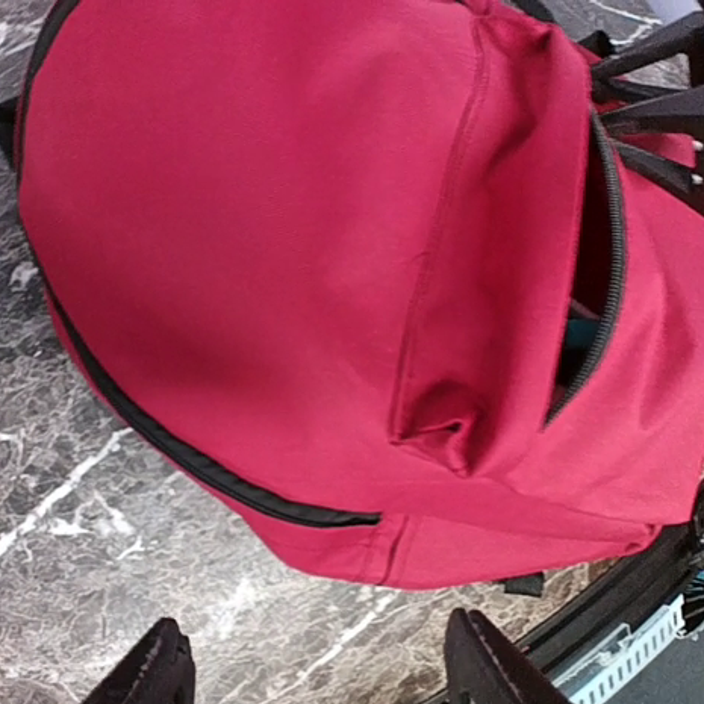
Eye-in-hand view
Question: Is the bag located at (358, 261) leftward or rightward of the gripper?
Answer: right

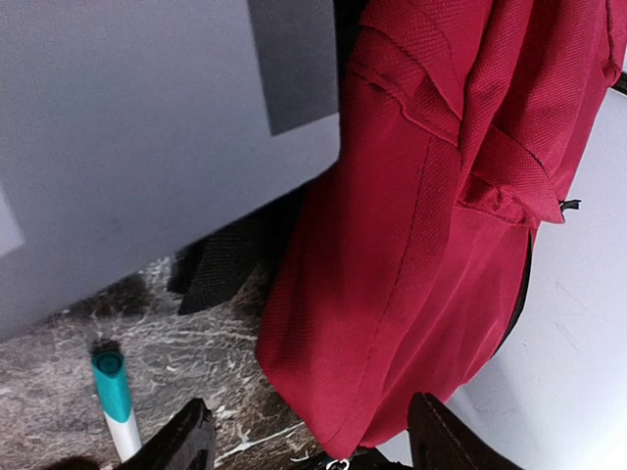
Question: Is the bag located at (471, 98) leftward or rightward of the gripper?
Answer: right

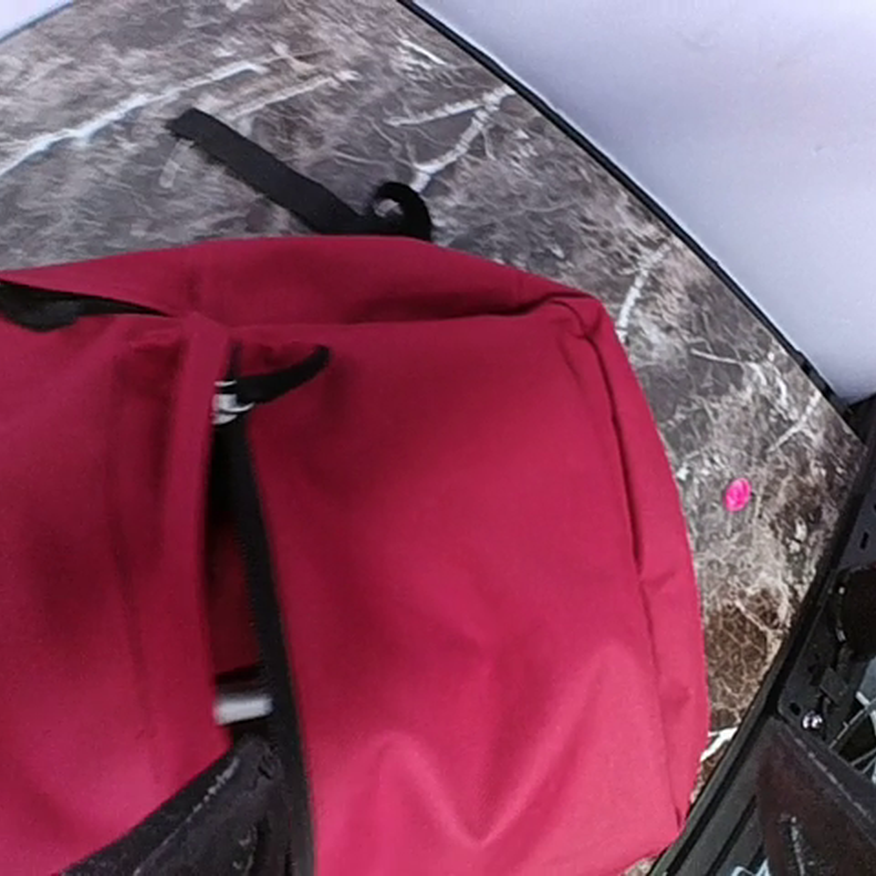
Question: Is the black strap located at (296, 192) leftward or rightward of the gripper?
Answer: left

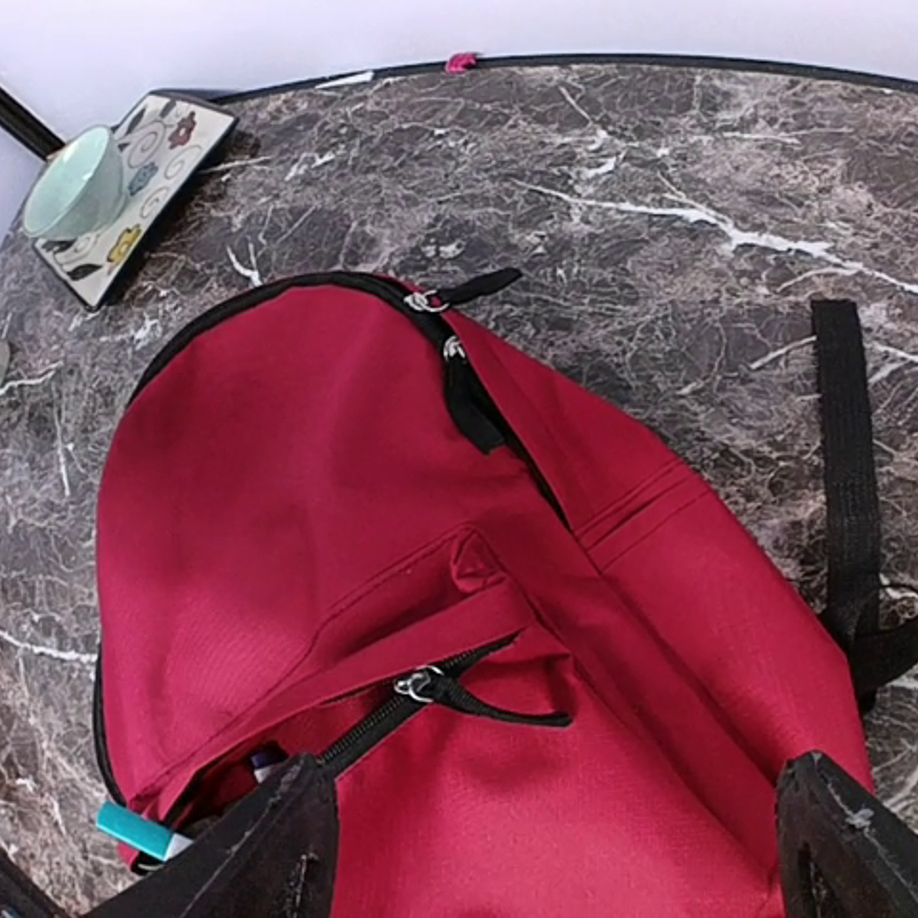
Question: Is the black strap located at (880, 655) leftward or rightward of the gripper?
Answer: right

